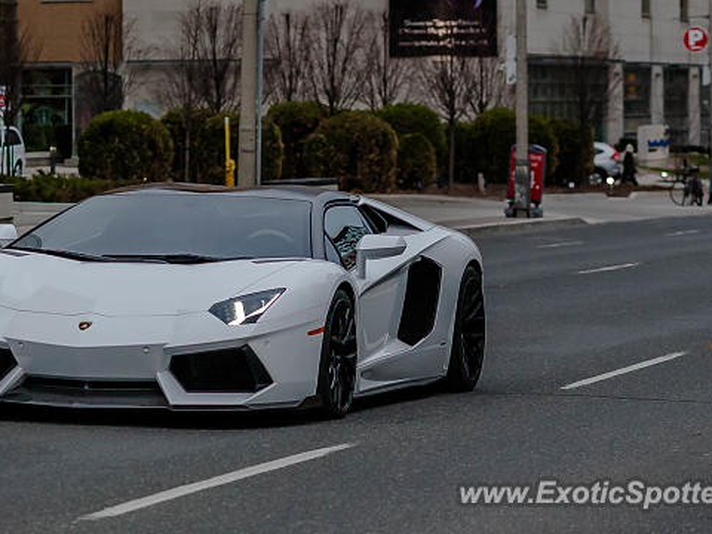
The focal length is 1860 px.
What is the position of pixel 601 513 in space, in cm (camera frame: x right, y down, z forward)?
(101, 101, 761)

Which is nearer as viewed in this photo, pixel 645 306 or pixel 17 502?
pixel 17 502

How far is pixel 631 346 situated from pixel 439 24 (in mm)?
61574

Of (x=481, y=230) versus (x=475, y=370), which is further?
(x=481, y=230)

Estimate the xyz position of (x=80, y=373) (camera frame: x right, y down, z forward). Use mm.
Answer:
(-1374, 530, 9255)

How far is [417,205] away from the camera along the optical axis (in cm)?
4636

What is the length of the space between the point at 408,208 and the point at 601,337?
28.7 meters

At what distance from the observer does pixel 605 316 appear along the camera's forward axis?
18036 mm

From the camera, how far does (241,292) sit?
9.49 m

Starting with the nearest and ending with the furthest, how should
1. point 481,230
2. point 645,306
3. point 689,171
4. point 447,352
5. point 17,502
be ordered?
point 17,502, point 447,352, point 645,306, point 481,230, point 689,171

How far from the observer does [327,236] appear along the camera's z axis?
1063 centimetres

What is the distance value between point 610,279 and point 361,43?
51009 mm

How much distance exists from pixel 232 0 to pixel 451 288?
213 ft

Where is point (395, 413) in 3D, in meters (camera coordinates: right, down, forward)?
(0.23, 0.84, 10.71)

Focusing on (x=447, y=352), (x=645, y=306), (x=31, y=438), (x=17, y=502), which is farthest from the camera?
(x=645, y=306)

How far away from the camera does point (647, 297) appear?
20.5 meters

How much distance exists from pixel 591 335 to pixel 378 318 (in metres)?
5.55

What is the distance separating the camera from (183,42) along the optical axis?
73.9 meters

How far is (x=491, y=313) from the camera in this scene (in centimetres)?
1821

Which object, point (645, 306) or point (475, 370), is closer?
point (475, 370)

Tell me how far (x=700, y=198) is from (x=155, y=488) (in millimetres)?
47963

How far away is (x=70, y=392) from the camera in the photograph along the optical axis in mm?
9317

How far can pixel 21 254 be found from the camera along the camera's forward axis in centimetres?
1010
